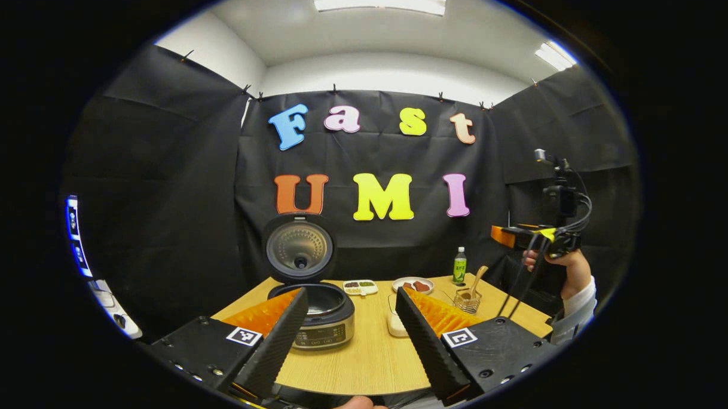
Q: How far apart are the spot at pixel x=412, y=213 and the rice cooker at x=320, y=313 in real space, point to point? Measure in inches. Number only.
A: 31.8
Q: Say the depth of the spot at pixel x=243, y=286. Measure in inches. Number only.
A: 36.1
Q: What's the distance to the rice cooker at x=320, y=313 from the camera position? Measure in inches. Number only.
A: 14.0
Q: What's the range from the camera to the spot at pixel x=330, y=67? Measure in inches. Number only.
A: 53.8
Q: What distance is the spot at pixel x=412, y=213 from the camera at? Measure in inches. Number only.
A: 40.9
Q: Please verify whether the lens is less than 30 inches from the spot at pixel x=406, y=75.
A: no
